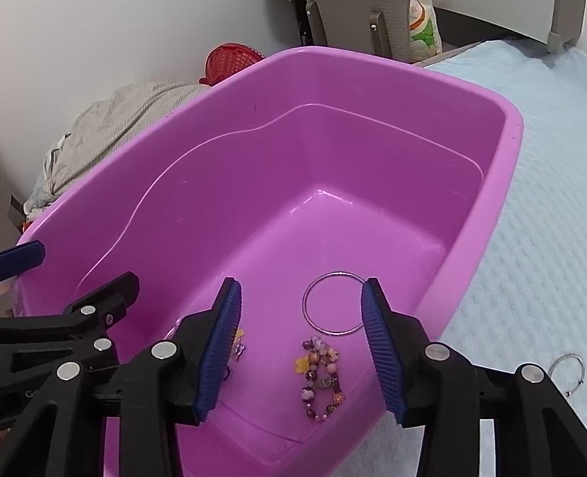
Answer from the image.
- the point at column 115, row 206 camera range: 24.3 centimeters.
- farther from lens, the point at column 55, row 37 or the point at column 455, row 274: The point at column 55, row 37.
- the point at column 55, row 37 distance from the point at column 115, row 206: 99.6 centimeters.
- depth to the point at column 277, row 195: 39.0 centimeters.
